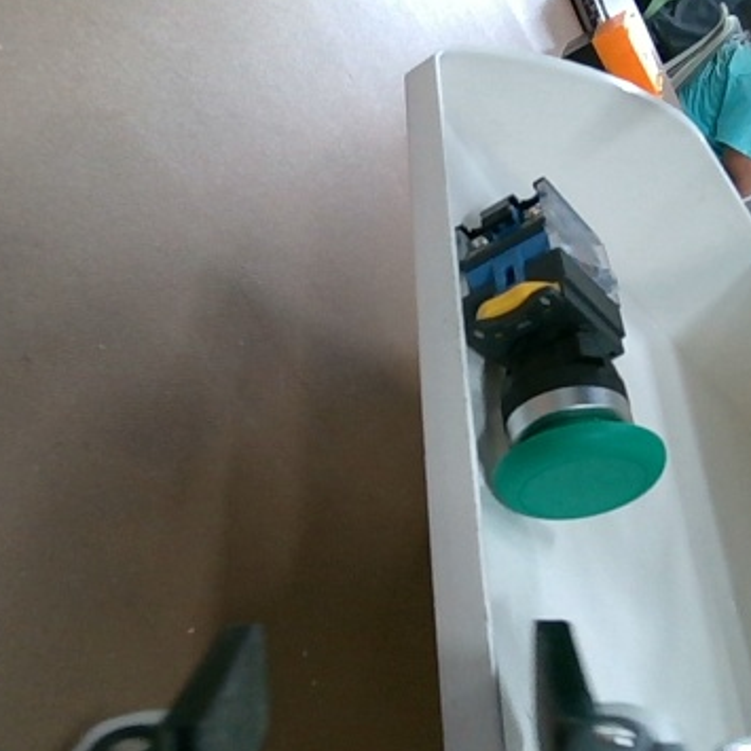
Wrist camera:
<question>The green button @ (587, 466), left or right of the fingertips, and how much (centimeters)?</question>
<answer>right 4 cm</answer>
<question>By how much should the gripper move forward to bring its tips level with the green button @ (587, 466) (centimeters)?</question>
<answer>2 cm</answer>
<question>In the wrist-mounted camera's picture, how far above or below the tool's aim does the green button @ (587, 466) appear (centimeters)?</question>
<answer>up 4 cm</answer>
